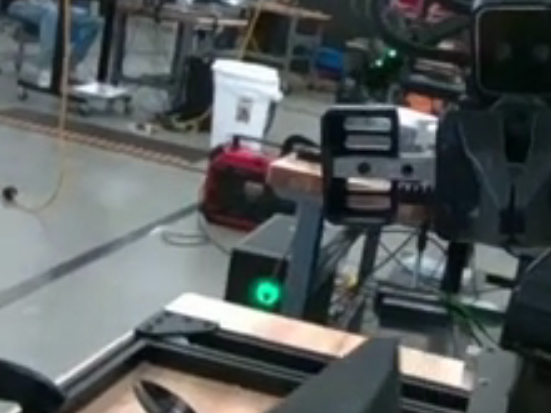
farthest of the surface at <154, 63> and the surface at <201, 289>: the surface at <154, 63>
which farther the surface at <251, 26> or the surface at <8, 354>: the surface at <251, 26>
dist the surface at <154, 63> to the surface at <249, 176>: 2.21 m
